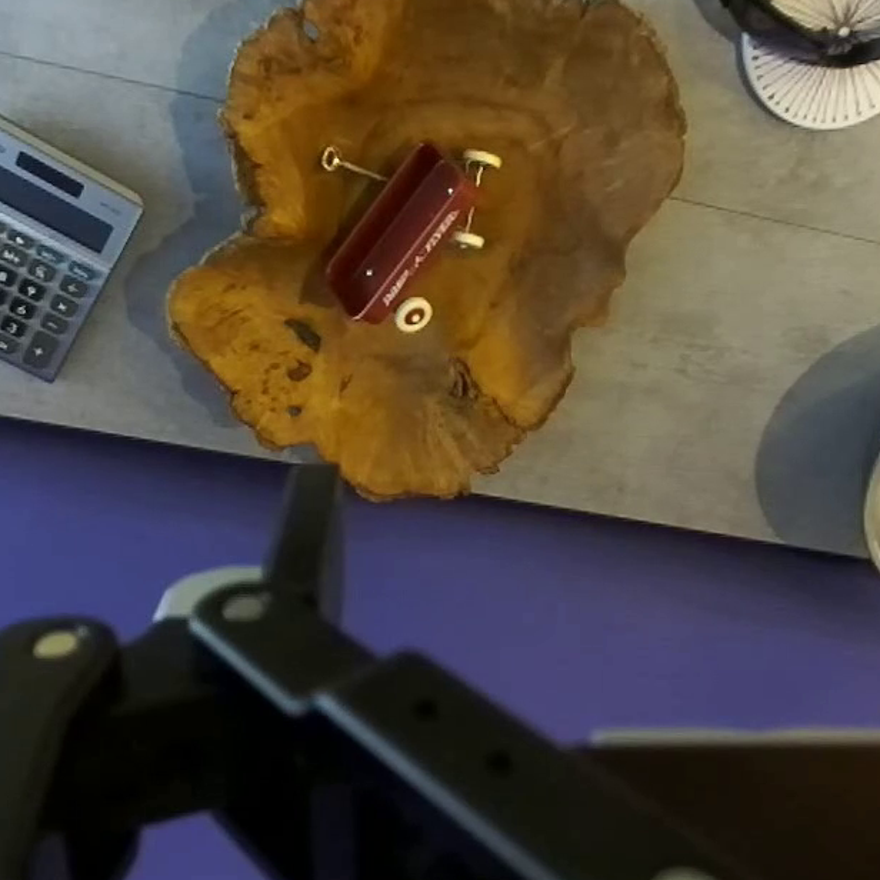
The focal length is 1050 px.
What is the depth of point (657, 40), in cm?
51.7
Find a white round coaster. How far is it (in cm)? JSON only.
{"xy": [820, 100], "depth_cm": 57.4}
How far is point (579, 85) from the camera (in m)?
0.54
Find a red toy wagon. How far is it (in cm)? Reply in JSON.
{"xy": [405, 235], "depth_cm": 54.9}
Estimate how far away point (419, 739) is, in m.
0.09
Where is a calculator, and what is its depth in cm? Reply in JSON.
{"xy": [16, 246], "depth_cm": 58.5}
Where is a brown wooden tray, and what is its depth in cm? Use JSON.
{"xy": [449, 406], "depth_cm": 62.6}
